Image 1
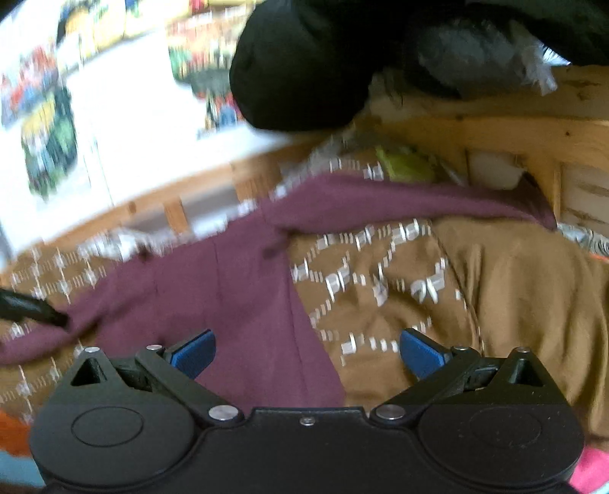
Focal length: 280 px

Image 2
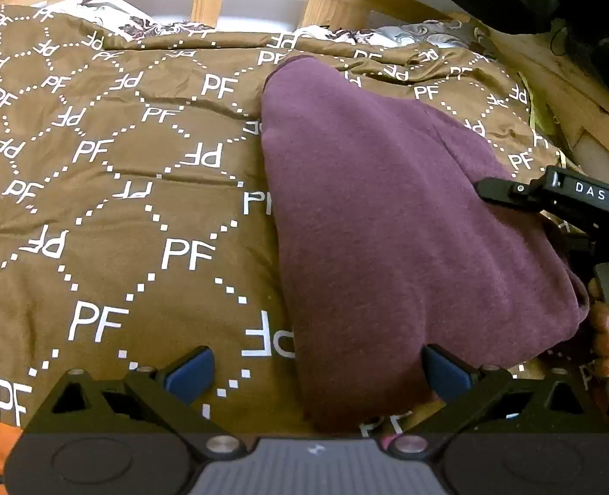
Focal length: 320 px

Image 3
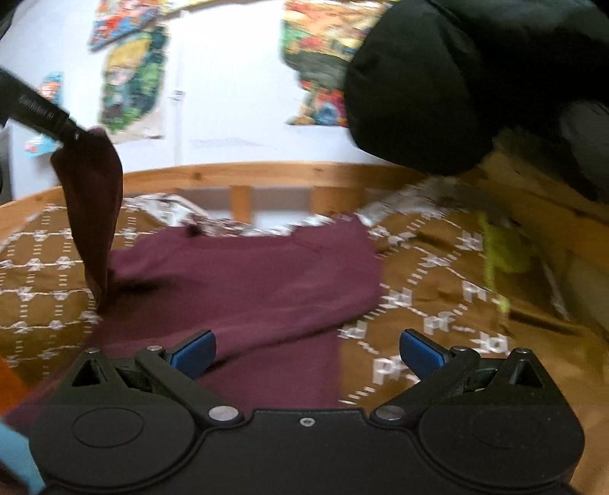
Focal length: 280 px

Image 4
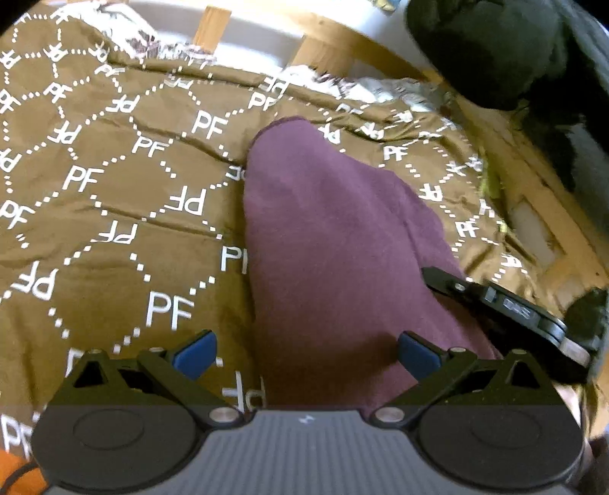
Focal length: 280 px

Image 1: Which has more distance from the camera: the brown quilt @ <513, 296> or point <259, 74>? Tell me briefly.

Of the two, point <259, 74> and the brown quilt @ <513, 296>, the farther is point <259, 74>.

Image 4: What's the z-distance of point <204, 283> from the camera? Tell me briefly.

From the lens, point <204, 283> is about 19.4 cm away.

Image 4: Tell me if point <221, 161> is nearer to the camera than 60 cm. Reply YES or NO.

YES.

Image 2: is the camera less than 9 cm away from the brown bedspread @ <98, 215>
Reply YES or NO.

NO.

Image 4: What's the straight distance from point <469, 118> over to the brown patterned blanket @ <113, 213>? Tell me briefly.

The actual distance between point <469, 118> and the brown patterned blanket @ <113, 213> is close to 68.0 cm.

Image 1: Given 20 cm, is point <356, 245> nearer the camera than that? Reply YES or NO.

NO.

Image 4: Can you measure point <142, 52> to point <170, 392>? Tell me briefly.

Measured in 3D, the distance from point <142, 52> to point <170, 392> is 45.1 cm.

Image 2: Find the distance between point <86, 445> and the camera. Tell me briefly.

The range from the camera to point <86, 445> is 4.6 cm.

